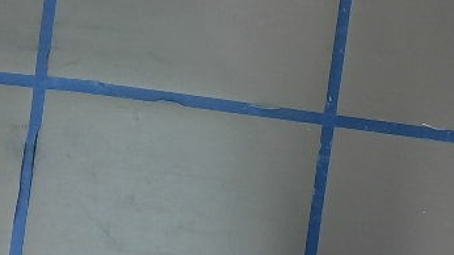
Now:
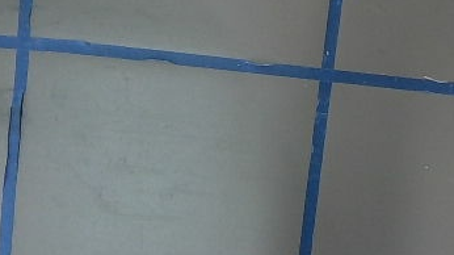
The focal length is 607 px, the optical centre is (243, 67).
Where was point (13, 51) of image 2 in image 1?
[30, 90]
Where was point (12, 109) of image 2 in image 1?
[26, 145]
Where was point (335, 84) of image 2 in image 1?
[337, 129]
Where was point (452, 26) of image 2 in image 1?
[449, 76]
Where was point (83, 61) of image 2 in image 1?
[96, 100]
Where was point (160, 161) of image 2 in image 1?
[167, 199]
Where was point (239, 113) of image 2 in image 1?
[244, 155]
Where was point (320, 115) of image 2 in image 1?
[323, 158]
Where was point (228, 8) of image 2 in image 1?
[237, 54]
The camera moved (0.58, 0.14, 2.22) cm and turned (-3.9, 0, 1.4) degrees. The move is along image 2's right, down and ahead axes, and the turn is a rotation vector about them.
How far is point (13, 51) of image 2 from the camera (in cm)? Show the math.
In image 1: (30, 90)
Lens distortion: small
Without the rotation = (30, 90) rotated by (3.9, 0, -1.4) degrees = (30, 54)
Disparity in x = 30 − 13 = 17 px
Pixels from centre = 30 − 243 = -213 px
Depth = (focal length × move right − pixels from centre × move ahead) ÷ disparity = (607 × 0.58 − (-213) × 2.22) ÷ 17 = (352.06 − (-472.86)) ÷ 17 = 824.92 ÷ 17 = 48.5 cm
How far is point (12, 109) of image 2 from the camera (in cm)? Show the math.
In image 1: (26, 145)
Lens distortion: small
Without the rotation = (26, 145) rotated by (3.9, 0, -1.4) degrees = (29, 109)
Disparity in x = 29 − 12 = 17 px
Pixels from centre = 29 − 243 = -214 px
Depth = (focal length × move right − pixels from centre × move ahead) ÷ disparity = (607 × 0.58 − (-214) × 2.22) ÷ 17 = (352.06 − (-475.08)) ÷ 17 = 827.14 ÷ 17 = 48.7 cm
